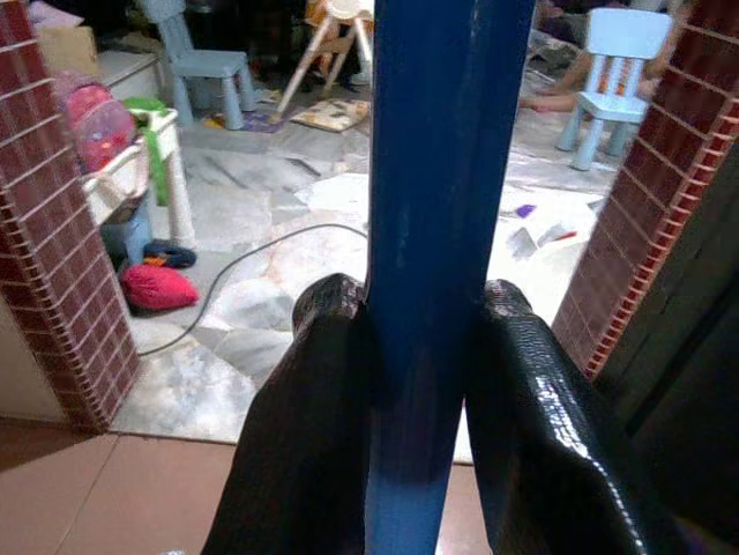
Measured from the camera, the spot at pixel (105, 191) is 96.5 cm away.
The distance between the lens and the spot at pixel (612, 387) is 83.5 cm.
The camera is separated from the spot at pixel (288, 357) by 7.0 cm.
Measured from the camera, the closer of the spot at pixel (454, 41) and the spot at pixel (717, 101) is the spot at pixel (454, 41).
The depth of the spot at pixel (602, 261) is 79.8 cm.
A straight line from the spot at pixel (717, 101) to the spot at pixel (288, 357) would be 69.3 cm long.
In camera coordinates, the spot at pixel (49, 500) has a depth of 83.0 cm.
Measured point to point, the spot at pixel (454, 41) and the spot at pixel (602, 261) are 83.2 cm apart.
